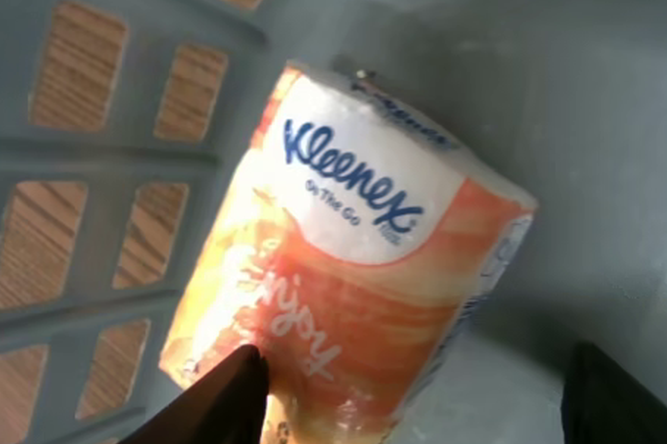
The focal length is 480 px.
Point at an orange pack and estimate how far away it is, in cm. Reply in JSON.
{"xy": [369, 230], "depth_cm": 8.3}
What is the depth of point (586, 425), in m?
0.085
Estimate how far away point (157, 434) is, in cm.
6.9
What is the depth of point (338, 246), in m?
0.084
